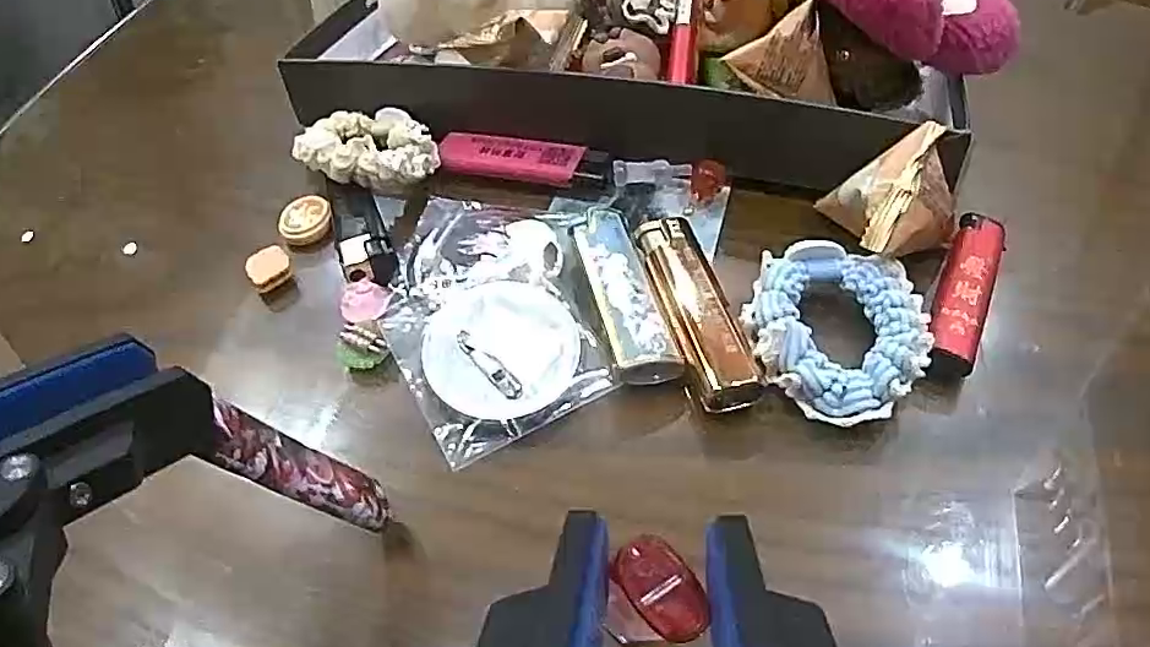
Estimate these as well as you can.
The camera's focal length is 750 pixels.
- Sliding the dark tray @ 805,147 straight sideways out of the frame, which way is the shorter trip, right or left?
= right
- Suppose a robot must pull the pale blue scrunchie @ 839,396, not push it, so it ends up further off-centre in the image. Which side of the pale blue scrunchie @ 839,396 should the gripper hold, left or right?
= right
- Turning the photo upside down by spinning it 180 degrees, on which side would the pale blue scrunchie @ 839,396 appear, left or right?
= left
